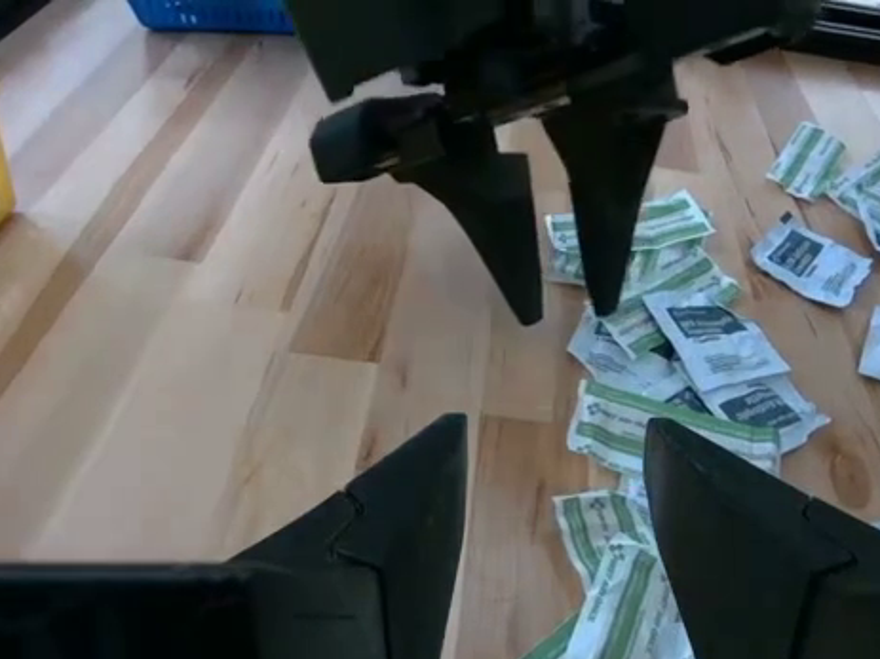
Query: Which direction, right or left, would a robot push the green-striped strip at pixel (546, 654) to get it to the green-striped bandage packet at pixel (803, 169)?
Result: right
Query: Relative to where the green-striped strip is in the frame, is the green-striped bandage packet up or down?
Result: up
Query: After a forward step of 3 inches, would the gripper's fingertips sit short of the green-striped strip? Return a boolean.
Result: false
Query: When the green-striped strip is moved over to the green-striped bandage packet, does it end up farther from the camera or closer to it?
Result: farther
